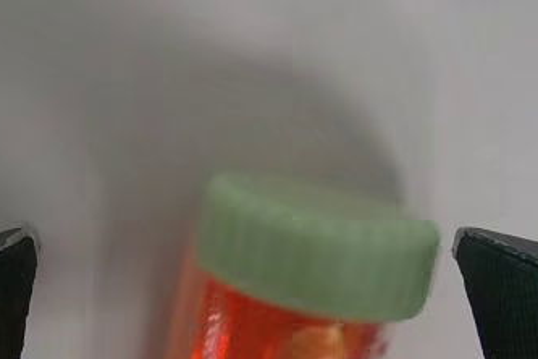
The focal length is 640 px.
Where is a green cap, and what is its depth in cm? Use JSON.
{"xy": [312, 249], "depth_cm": 8.3}
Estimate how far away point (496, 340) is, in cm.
8.7
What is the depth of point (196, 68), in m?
0.10
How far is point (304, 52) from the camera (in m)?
0.10
